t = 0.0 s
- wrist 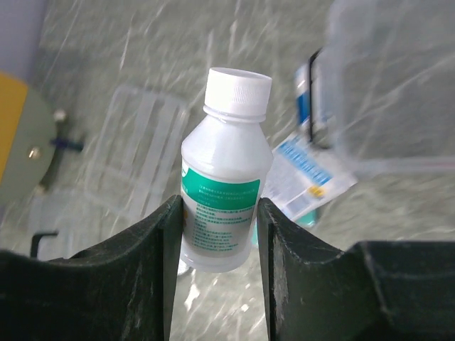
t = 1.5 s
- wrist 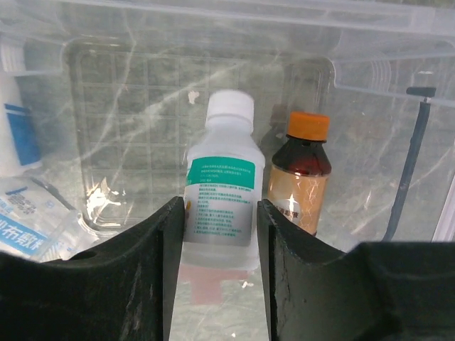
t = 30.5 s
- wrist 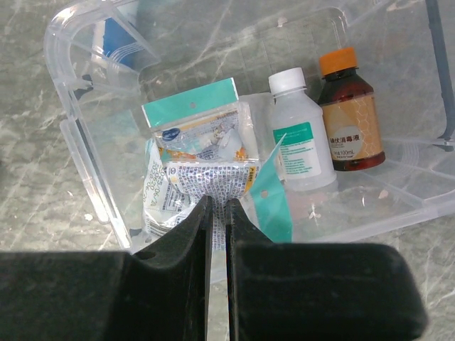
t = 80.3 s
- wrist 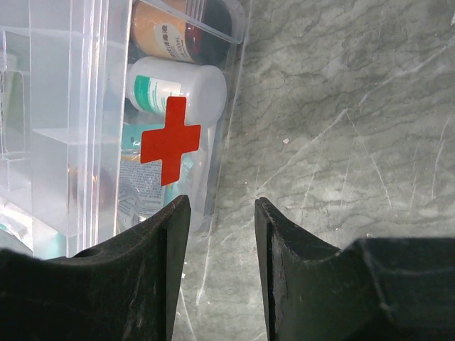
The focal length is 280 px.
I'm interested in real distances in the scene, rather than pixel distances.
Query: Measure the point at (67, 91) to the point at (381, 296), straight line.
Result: 0.131 meters.
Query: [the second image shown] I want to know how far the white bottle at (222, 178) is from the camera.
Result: 0.150 meters.
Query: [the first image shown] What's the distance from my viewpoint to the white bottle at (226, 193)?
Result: 0.124 meters.
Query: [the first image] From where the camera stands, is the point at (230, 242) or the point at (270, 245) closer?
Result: The point at (270, 245).
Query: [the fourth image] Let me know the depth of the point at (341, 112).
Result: 0.186 meters.
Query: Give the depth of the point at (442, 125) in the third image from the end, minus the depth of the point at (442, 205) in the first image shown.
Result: -0.048 meters.
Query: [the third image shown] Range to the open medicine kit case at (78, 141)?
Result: 0.152 meters.
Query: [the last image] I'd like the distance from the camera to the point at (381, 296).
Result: 0.030 meters.
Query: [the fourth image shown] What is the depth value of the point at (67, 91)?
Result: 0.117 meters.
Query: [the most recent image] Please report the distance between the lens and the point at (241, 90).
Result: 0.219 meters.
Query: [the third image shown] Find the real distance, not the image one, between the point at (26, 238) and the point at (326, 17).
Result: 0.368 meters.
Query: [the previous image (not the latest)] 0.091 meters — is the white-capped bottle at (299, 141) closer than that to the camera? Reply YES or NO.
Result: NO.
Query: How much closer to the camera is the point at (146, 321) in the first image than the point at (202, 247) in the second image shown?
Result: 0.056 meters.
